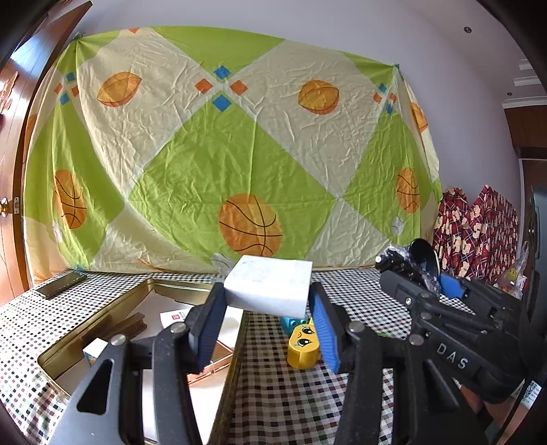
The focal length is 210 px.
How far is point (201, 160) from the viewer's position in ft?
1.461

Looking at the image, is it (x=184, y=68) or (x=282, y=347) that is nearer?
(x=282, y=347)

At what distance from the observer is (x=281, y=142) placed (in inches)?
19.16

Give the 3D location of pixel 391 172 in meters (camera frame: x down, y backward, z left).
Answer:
(-0.201, -0.578, -0.407)

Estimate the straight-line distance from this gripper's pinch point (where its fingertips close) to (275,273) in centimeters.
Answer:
1.7

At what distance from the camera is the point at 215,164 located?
17.99 inches

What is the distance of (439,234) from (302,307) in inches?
35.62

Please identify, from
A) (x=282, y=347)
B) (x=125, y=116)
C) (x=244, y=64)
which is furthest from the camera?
(x=244, y=64)

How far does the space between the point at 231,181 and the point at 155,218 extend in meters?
0.206

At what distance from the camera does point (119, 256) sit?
44.7cm

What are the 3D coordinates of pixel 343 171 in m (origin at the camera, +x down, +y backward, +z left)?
(-0.174, -0.537, -0.212)

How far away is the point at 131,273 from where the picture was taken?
470 millimetres

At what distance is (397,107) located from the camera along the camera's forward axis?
55.8cm

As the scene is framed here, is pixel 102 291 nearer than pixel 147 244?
Yes

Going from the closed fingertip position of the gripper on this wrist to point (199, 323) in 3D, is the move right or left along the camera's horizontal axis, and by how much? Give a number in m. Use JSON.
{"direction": "left", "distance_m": 0.027}

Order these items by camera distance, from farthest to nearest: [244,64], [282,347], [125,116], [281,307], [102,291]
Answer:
[244,64] > [125,116] > [102,291] > [282,347] > [281,307]

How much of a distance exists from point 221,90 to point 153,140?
8.28 inches

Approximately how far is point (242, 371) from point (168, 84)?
0.620m

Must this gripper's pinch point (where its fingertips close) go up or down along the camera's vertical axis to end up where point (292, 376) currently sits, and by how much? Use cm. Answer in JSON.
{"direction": "down", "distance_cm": 13.2}

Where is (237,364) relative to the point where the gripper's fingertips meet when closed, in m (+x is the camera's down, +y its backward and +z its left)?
(0.103, -0.058, 0.032)

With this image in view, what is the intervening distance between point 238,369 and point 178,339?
18.1 cm

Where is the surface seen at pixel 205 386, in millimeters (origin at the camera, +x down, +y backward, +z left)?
(162, -171, 65)

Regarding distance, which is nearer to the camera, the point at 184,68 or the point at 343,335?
the point at 343,335

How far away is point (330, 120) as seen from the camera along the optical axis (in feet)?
1.674

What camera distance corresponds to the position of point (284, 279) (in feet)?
0.373

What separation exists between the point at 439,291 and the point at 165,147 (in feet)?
1.792

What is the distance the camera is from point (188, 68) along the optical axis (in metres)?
0.394
